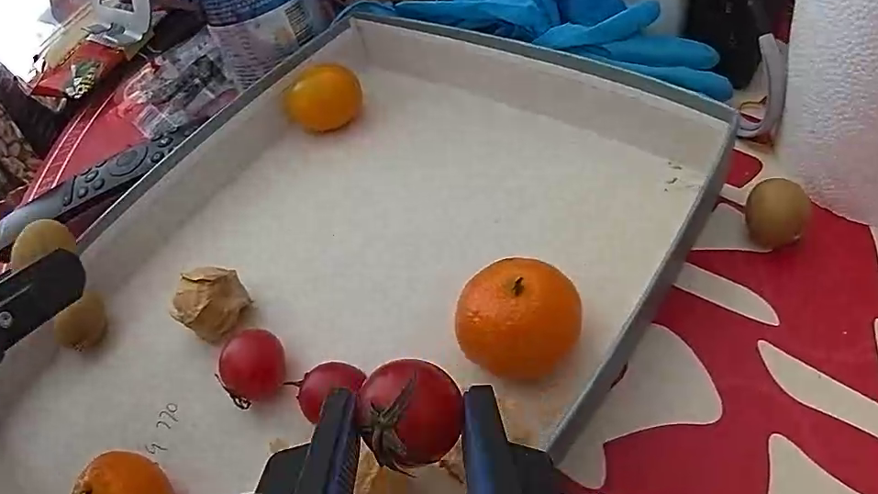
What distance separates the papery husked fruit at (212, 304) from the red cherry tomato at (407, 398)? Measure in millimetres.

That's roughly 111mm.

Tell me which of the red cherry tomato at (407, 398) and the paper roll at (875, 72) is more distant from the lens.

The paper roll is further.

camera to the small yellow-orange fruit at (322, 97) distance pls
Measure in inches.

I'd say 10.2in.

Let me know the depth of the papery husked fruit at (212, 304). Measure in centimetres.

Roughly 19.4cm from the viewpoint.

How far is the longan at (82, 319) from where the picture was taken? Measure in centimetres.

21.2cm from the camera.

